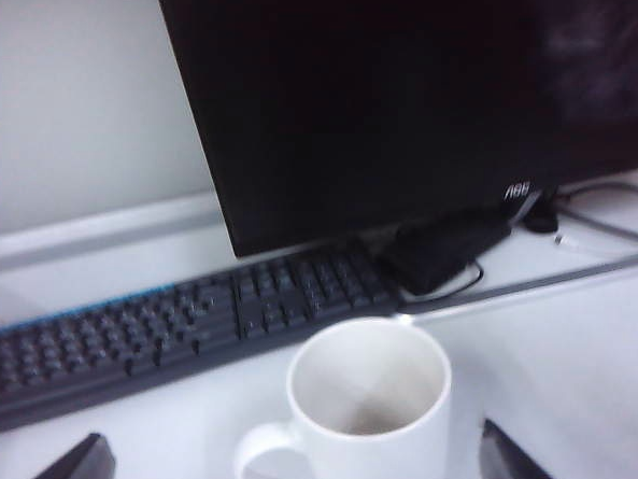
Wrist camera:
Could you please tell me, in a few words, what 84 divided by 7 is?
It is 12.

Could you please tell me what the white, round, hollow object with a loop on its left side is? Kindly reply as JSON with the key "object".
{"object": "mug"}

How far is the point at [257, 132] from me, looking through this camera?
15.6 in.

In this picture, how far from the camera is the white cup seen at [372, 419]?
12.1 in.

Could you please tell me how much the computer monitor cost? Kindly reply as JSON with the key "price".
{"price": "cannot be determined from the photo"}

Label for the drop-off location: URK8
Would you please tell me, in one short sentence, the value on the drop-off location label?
The drop-off location label is URK8.

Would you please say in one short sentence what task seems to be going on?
The gripper seems to be approaching something on the desk, perhaps to pick it up.

